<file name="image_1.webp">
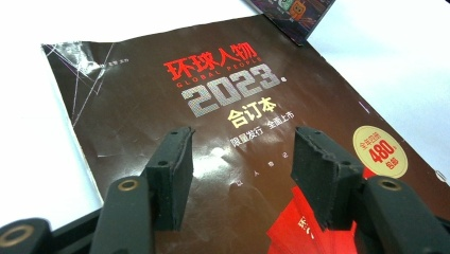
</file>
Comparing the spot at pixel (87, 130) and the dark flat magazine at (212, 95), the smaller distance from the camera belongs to the spot at pixel (87, 130).
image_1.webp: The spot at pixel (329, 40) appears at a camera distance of 9.9 in.
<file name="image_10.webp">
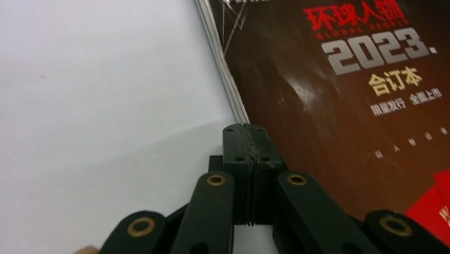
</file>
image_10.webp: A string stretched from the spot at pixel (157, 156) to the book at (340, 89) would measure 4.3 in.
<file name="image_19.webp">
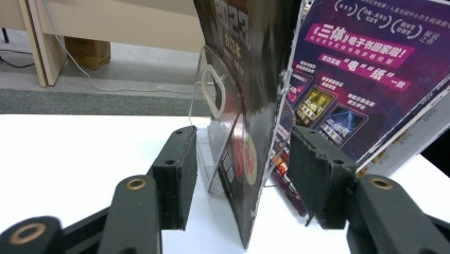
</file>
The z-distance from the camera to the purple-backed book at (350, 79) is 10.9 in.
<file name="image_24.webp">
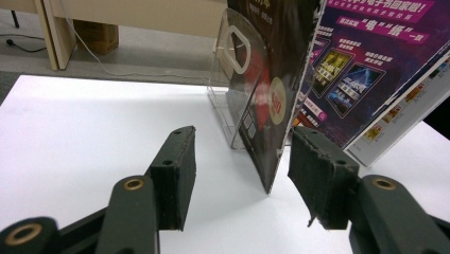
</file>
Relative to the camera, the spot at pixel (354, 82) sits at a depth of 11.6 in.
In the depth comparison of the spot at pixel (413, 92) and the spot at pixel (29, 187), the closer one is the spot at pixel (29, 187).
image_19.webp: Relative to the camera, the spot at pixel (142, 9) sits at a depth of 50.6 in.
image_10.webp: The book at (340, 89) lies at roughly 5.3 in from the camera.
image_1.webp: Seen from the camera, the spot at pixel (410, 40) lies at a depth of 11.8 in.
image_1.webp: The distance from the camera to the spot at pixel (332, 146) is 3.2 in.
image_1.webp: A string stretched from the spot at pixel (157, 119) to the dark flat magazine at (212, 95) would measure 1.7 in.
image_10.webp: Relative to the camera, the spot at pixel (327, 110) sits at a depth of 5.0 in.
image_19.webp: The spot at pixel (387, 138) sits 9.4 in from the camera.
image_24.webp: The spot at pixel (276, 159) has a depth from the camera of 9.2 in.
